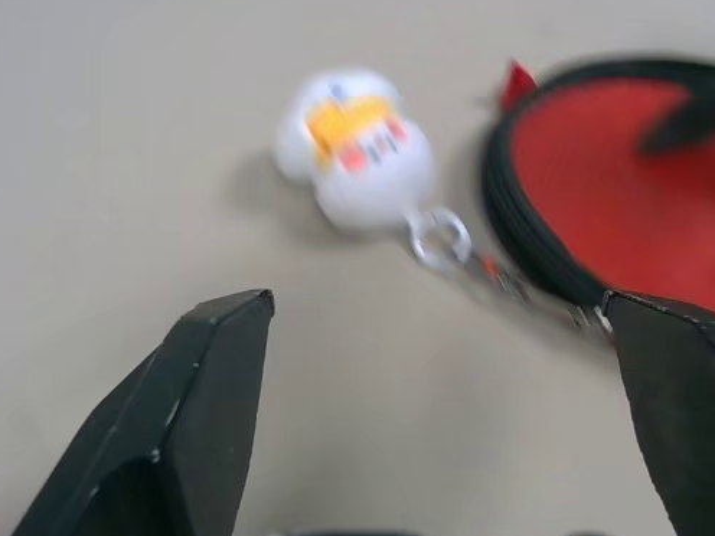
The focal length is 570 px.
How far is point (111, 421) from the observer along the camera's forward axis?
0.065 m

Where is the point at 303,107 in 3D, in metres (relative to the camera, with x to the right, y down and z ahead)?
(-0.021, -0.062, 0.220)

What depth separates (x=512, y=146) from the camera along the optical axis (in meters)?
0.239

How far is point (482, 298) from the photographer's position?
20.5 cm

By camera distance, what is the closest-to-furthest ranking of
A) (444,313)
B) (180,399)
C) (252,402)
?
(180,399), (252,402), (444,313)

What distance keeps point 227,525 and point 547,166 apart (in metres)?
0.201

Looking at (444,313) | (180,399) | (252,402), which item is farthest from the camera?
(444,313)

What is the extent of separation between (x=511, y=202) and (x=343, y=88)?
0.078 meters

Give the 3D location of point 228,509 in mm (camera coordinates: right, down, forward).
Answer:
(-17, 32, 76)

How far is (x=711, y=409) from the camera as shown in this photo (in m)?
0.068

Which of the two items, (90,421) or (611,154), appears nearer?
(90,421)

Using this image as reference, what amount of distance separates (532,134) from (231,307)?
195mm

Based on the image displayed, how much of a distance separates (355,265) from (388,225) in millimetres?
21

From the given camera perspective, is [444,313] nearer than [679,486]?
No

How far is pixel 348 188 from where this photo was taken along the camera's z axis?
207 millimetres

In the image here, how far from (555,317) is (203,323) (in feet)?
0.494

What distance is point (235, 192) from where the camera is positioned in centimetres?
24.2

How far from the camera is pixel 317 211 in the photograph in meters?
0.235

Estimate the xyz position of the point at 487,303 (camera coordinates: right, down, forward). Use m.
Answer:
(0.047, 0.013, 0.204)

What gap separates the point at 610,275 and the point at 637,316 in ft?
0.394

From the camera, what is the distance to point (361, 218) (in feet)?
0.704

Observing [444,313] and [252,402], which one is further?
[444,313]

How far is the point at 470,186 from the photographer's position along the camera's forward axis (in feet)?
0.797
